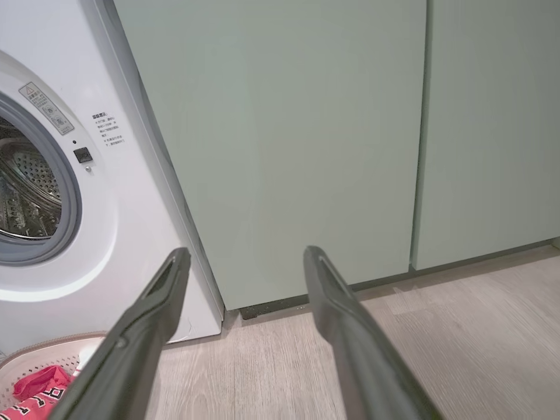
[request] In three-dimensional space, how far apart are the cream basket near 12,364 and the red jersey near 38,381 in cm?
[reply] Roughly 6.8 cm
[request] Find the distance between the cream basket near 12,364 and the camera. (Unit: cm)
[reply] Roughly 51.2 cm
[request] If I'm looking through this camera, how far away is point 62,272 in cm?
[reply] Roughly 53.2 cm
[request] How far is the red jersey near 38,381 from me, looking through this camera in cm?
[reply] Roughly 53.0 cm
